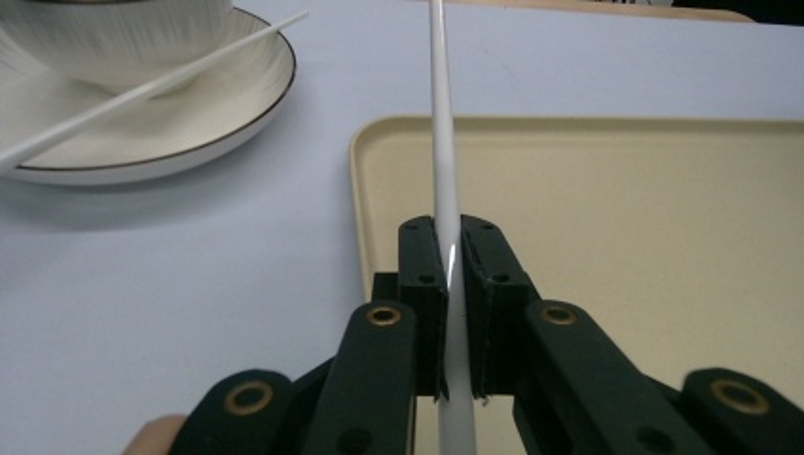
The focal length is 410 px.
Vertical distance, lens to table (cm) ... 15.8
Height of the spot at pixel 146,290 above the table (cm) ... 0.0
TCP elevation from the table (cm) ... 6.9
